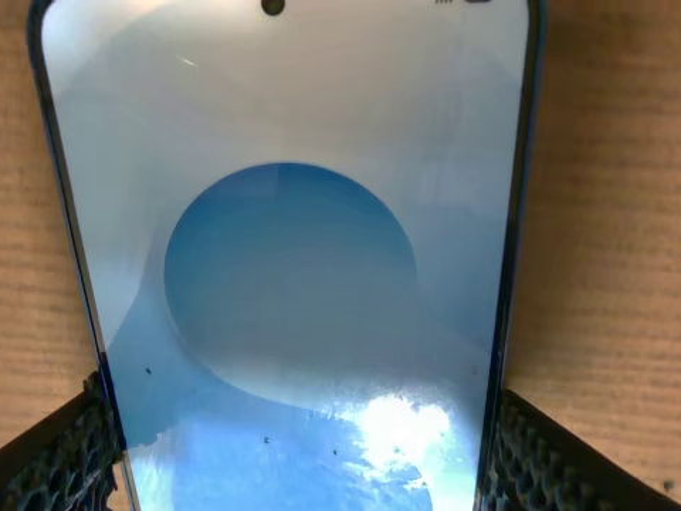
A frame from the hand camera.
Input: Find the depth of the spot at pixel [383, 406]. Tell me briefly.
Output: In this image, the depth of the spot at pixel [383, 406] is roughly 85 mm.
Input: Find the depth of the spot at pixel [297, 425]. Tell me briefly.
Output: In this image, the depth of the spot at pixel [297, 425] is roughly 86 mm.
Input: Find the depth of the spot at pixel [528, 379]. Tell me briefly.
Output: In this image, the depth of the spot at pixel [528, 379] is roughly 96 mm.
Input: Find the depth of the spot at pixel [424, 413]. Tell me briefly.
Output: In this image, the depth of the spot at pixel [424, 413] is roughly 86 mm.
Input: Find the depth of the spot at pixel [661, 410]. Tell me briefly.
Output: In this image, the depth of the spot at pixel [661, 410] is roughly 99 mm.
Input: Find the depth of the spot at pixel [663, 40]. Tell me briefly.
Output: In this image, the depth of the spot at pixel [663, 40] is roughly 75 mm.
